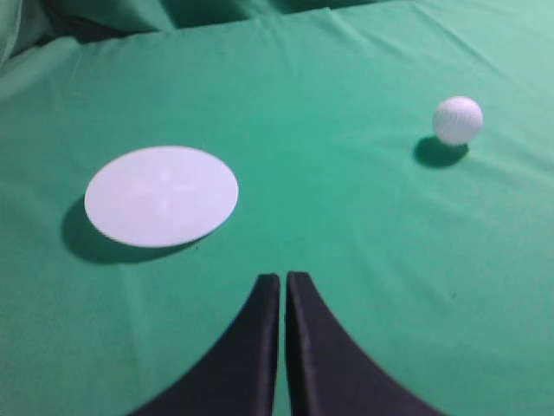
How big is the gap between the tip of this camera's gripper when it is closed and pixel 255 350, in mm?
42

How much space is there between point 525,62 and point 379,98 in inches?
7.34

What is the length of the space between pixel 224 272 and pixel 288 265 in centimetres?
4.3

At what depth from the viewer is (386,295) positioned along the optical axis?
0.867 feet

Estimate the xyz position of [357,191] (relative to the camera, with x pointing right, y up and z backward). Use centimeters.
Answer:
(6.4, 0.2, -34.0)

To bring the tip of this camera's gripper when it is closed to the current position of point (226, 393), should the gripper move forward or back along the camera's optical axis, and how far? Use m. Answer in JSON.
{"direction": "back", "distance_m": 0.056}

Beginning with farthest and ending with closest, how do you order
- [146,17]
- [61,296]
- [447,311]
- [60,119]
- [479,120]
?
[146,17] → [60,119] → [479,120] → [61,296] → [447,311]

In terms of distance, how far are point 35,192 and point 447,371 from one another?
339 mm

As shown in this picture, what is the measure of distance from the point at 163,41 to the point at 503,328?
22.14 inches

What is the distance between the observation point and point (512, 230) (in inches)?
11.75

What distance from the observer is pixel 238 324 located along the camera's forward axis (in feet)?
0.289

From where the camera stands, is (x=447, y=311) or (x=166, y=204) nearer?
(x=447, y=311)

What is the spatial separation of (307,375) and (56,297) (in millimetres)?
259

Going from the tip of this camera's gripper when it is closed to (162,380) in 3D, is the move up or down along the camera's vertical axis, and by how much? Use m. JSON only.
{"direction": "down", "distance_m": 0.070}

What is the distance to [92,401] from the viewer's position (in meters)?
0.227

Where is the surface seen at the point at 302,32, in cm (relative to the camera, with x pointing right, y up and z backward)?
(3.7, 23.0, -61.1)

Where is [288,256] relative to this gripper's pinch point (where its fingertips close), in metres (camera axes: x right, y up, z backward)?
(0.006, -0.011, -0.174)

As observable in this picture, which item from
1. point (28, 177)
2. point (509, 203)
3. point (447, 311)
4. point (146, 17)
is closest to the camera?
point (447, 311)

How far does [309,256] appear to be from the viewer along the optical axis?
293 mm

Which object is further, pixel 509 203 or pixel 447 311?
pixel 509 203

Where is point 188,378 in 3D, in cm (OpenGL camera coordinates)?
(-1.4, -3.0, -7.0)

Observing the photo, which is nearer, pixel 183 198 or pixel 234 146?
pixel 183 198

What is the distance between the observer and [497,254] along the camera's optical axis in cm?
28.3

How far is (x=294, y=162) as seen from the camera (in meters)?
0.375

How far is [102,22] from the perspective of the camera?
64.0 centimetres

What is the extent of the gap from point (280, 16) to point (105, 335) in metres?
0.568

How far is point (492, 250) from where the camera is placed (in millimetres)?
286
